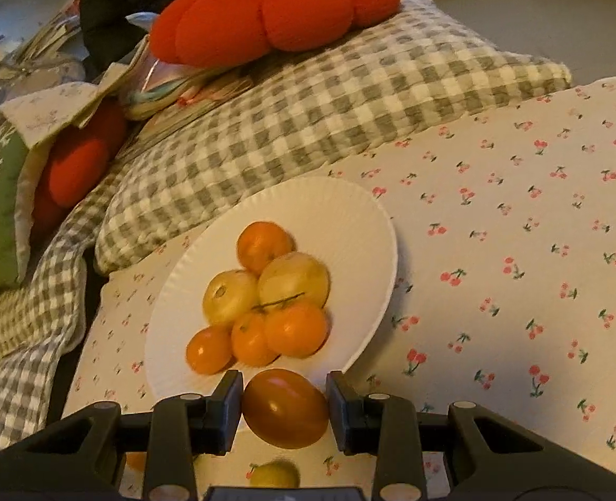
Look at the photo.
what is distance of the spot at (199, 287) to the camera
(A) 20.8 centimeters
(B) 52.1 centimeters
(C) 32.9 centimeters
(C)

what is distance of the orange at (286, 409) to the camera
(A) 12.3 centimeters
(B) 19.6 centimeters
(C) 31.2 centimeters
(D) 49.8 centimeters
(A)

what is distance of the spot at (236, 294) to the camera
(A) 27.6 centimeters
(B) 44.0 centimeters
(A)

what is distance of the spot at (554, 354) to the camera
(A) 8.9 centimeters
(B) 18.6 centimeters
(B)

